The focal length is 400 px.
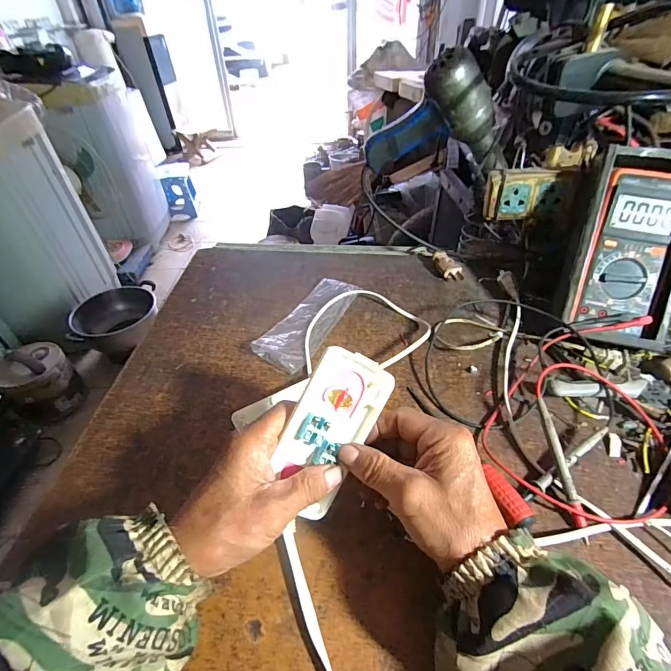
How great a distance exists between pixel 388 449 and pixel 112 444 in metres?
0.266

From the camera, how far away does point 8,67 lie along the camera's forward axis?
176.9 centimetres

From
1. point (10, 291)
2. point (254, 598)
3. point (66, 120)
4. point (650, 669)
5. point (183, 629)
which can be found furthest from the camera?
point (66, 120)

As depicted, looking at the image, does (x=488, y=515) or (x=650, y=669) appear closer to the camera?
(x=650, y=669)

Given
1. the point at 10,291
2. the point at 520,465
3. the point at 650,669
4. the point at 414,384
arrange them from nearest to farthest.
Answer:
the point at 650,669
the point at 520,465
the point at 414,384
the point at 10,291

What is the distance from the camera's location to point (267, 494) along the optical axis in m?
0.254

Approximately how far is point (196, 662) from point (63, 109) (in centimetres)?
213.9

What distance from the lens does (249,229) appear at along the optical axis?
9.024 ft

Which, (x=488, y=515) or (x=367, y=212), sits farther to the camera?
(x=367, y=212)

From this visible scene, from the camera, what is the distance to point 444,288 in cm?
58.5

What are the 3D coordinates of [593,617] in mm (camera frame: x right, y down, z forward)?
(131, 144, 192)

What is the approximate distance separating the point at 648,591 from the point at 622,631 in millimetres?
146

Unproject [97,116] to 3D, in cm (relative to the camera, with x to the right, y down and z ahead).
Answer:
(-104.1, -94.2, 184.1)

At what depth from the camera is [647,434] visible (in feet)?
1.261

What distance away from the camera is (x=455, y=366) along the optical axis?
0.464 m

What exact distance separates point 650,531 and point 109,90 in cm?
271.8

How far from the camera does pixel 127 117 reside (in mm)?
2225

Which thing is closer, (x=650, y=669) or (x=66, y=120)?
(x=650, y=669)

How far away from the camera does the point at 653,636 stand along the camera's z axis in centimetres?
20.8

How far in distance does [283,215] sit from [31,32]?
1274mm

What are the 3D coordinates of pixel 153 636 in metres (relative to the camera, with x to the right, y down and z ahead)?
(-0.101, 0.167, 0.203)

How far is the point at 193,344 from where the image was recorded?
1.603 ft

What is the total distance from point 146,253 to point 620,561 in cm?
232.6
